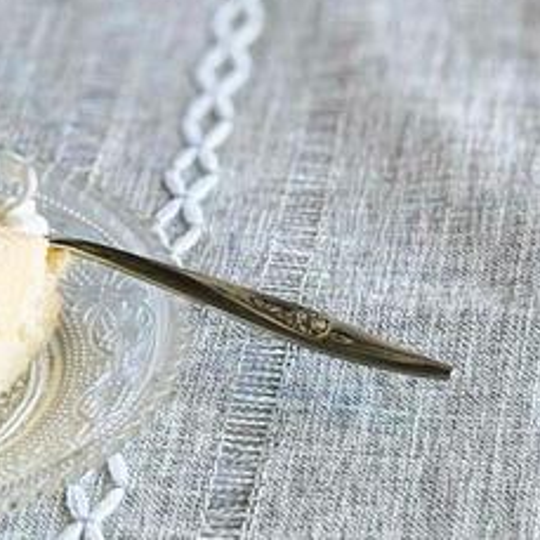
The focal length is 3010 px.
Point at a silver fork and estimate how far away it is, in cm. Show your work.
Location: (267, 310)
Opposite edges: (50, 239), (446, 376)
Apparent size = √((446 − 50)² + (376 − 239)²) = 419 px
Actual size ≈ 9.0 cm
Depth = focal length × actual size / apparent size = 3010 × 9.0 / 419 = 64.7 cm
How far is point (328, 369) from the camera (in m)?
0.661
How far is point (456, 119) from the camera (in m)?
0.764
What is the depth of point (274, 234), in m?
0.714
